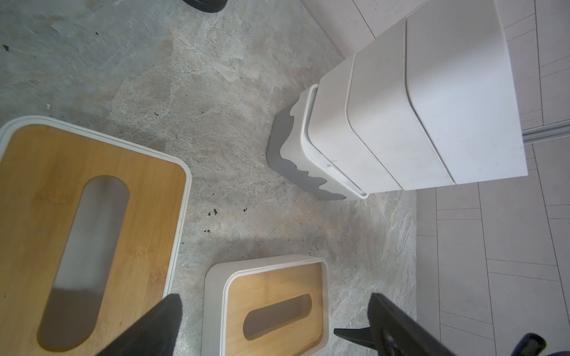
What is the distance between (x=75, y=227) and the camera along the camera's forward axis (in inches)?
5.70

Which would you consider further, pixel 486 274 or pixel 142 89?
pixel 486 274

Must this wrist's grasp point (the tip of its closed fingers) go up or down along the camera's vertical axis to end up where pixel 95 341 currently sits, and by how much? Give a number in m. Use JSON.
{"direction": "down", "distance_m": 0.054}

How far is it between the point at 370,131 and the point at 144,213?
0.23 metres

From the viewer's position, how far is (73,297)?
14.0 cm

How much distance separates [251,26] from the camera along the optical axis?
1.133 feet

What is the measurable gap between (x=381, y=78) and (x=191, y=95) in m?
0.23

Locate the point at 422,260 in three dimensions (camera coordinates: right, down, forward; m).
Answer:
(0.546, 0.254, 0.740)

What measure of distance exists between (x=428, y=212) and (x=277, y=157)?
76.9 centimetres

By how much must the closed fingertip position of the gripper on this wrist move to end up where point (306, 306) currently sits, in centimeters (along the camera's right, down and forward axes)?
(4.4, 11.2, 19.3)

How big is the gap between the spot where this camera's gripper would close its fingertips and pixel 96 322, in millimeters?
148

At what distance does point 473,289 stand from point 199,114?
0.90m

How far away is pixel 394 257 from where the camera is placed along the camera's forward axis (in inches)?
23.38

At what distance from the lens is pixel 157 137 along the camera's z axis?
0.776 ft

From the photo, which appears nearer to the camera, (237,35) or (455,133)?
(455,133)

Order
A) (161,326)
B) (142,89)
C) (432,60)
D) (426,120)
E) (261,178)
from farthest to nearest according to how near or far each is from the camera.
(261,178)
(142,89)
(426,120)
(432,60)
(161,326)

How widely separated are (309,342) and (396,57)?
0.34 metres

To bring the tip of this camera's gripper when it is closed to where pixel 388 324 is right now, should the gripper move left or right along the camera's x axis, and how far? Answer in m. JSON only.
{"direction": "right", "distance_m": 0.043}

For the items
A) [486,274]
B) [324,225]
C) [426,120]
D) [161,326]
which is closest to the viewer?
[161,326]

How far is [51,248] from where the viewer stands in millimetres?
135

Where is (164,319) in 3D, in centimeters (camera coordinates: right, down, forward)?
(-4.4, 4.8, 7.7)

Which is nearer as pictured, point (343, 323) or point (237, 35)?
point (237, 35)

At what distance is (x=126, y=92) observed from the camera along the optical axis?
8.79 inches

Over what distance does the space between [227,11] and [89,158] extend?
0.30m

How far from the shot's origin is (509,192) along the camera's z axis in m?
0.64

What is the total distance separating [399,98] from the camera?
0.18m

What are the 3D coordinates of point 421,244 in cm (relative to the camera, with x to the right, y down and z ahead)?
(55.5, 20.6, 75.9)
